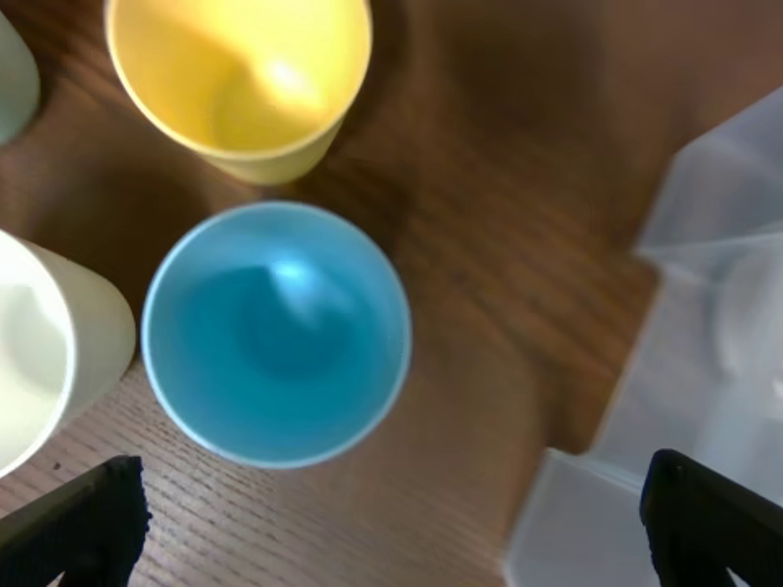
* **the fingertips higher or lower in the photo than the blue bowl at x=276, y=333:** lower
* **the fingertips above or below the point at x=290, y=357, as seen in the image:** below
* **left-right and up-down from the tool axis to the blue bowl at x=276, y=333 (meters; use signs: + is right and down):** (-0.05, 0.04)
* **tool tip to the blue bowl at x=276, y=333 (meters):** 0.14
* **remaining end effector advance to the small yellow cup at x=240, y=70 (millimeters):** 179
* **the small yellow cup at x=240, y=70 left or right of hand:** left
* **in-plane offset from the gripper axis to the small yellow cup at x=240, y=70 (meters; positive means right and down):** (-0.06, -0.06)
